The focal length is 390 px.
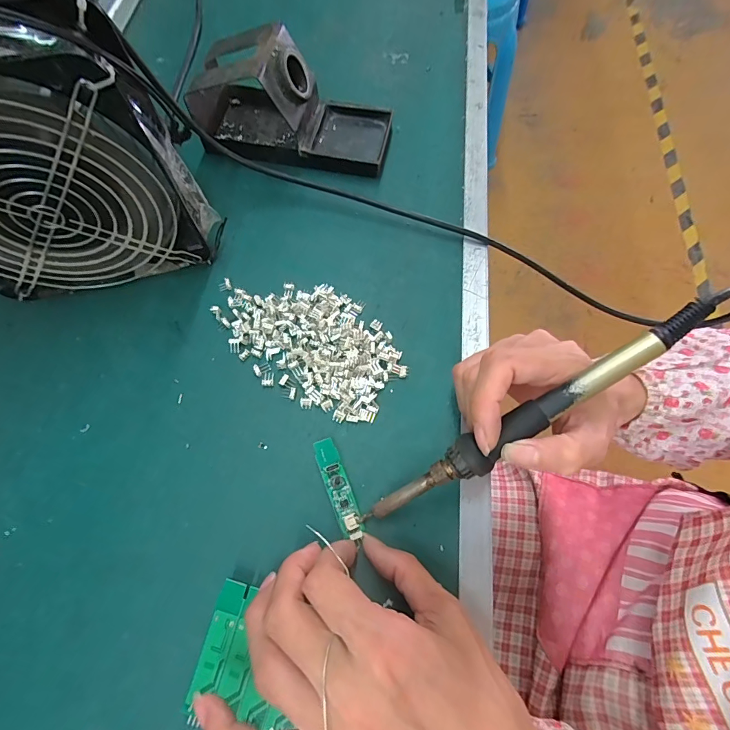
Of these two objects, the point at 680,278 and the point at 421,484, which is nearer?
the point at 421,484

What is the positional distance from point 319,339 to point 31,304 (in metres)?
0.219

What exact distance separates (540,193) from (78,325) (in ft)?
4.889

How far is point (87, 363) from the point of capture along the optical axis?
0.276 metres

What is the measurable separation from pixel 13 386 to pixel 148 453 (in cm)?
11.2

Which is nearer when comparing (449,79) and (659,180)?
(449,79)

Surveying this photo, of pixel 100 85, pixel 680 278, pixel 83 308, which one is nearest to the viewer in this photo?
pixel 100 85

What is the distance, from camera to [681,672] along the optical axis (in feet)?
0.736

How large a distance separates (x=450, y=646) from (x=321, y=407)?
0.147m

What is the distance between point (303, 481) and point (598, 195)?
157.1cm

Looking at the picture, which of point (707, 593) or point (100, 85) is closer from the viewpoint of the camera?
point (100, 85)

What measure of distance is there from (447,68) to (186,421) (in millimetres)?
424

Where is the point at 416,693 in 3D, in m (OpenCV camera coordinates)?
(0.019, 0.123, 0.147)

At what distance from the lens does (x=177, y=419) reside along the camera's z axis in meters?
0.260

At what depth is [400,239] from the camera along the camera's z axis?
12.50 inches

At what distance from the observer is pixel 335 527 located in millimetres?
233

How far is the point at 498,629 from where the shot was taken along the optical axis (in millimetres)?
363

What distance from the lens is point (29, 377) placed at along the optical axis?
272mm

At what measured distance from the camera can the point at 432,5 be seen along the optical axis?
0.437 m

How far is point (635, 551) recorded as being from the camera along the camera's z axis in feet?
1.090

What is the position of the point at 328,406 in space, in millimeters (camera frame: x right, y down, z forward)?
(-24, 28, 260)

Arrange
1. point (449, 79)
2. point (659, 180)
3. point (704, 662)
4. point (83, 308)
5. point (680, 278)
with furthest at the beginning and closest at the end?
point (659, 180) → point (680, 278) → point (449, 79) → point (83, 308) → point (704, 662)

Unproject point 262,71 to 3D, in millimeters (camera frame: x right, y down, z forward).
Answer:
(-75, -215, 286)
